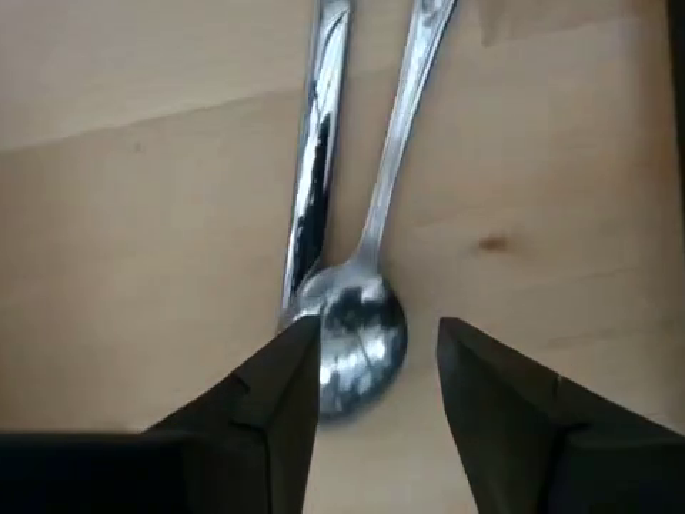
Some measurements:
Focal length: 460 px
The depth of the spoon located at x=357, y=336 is 14.5 centimetres.
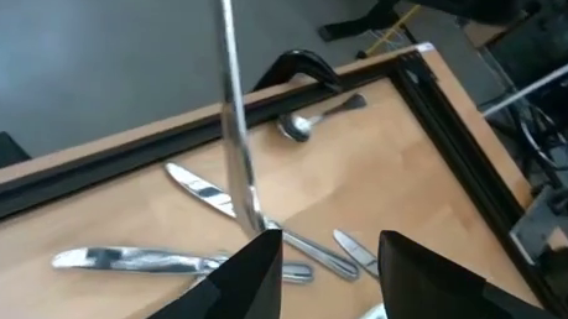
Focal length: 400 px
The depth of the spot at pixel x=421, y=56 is 64.4 centimetres.
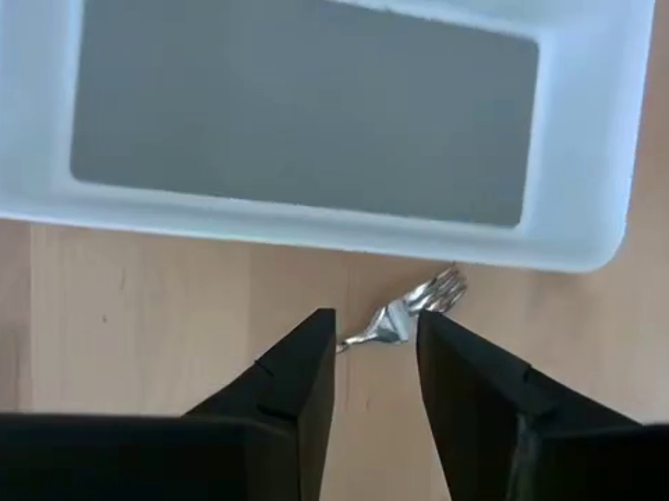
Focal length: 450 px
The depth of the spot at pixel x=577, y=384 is 24.2 centimetres.
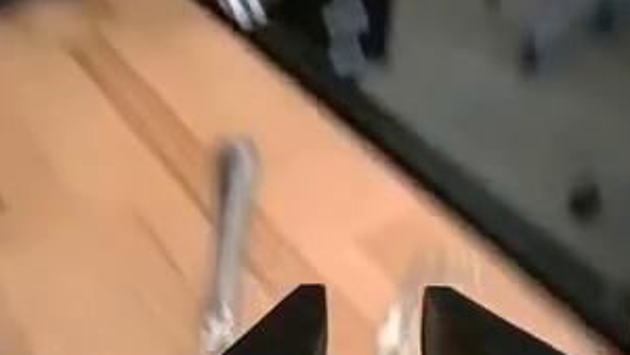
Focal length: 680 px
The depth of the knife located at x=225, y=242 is 30.7 centimetres.
